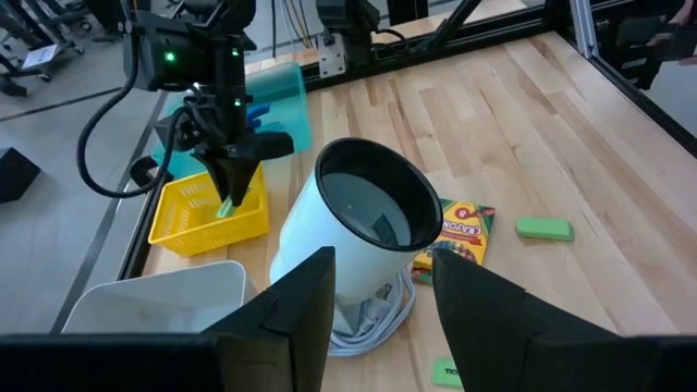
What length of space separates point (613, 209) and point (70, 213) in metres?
2.579

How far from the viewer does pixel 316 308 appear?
0.255ft

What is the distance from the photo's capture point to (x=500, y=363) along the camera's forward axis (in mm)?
67

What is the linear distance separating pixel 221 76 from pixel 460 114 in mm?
391

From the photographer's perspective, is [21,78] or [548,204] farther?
[21,78]

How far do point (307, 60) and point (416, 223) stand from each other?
0.598 m

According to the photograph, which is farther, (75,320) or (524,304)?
(75,320)

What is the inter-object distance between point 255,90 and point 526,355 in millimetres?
774

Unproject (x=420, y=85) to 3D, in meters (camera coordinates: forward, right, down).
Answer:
(0.680, 0.134, -0.221)

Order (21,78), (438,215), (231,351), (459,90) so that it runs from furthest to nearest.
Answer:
(21,78), (459,90), (438,215), (231,351)

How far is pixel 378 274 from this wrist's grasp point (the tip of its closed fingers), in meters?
0.187

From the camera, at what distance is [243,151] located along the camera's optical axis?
41.6 centimetres

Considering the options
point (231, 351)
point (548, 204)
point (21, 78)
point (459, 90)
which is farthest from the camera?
point (21, 78)

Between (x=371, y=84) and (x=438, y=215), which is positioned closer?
(x=438, y=215)

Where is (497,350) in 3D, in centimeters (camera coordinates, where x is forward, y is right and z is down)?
(6.8, 2.8, 2.9)

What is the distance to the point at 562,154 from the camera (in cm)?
50.2

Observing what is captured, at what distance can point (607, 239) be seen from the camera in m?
0.410

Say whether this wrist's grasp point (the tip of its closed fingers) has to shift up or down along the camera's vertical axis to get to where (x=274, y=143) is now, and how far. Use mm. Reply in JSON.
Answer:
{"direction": "up", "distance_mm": 89}

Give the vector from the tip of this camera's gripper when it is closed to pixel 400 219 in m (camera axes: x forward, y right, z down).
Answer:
(0.228, 0.037, 0.000)

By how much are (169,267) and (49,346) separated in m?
0.551

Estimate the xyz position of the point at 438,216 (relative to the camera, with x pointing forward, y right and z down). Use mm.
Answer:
(296, 73, 14)

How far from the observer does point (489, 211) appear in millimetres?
445

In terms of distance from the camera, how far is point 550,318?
0.063 meters

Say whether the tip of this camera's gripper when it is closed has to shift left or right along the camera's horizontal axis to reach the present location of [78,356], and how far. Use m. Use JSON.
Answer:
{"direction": "left", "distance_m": 0.038}

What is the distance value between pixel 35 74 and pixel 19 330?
9.945 feet

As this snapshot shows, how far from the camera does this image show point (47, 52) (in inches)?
134.04

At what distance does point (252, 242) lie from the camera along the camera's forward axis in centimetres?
52.2
